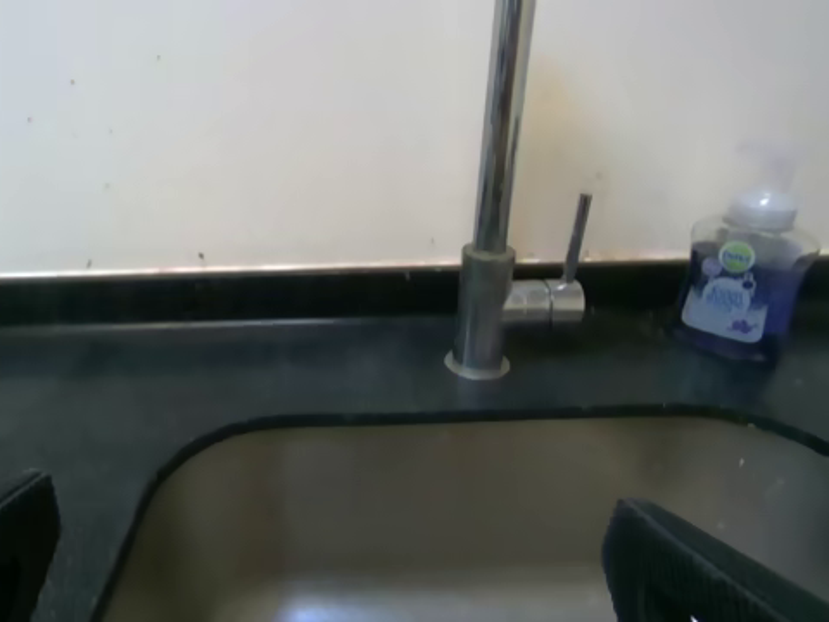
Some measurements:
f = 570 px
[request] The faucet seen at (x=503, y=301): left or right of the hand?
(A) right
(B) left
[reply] (A) right
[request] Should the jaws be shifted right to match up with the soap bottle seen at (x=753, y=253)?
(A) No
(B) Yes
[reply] (B) Yes
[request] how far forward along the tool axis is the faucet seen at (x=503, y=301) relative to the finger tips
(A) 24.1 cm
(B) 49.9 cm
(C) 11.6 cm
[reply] (A) 24.1 cm
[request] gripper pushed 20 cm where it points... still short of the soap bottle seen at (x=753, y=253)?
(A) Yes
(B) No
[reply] (A) Yes
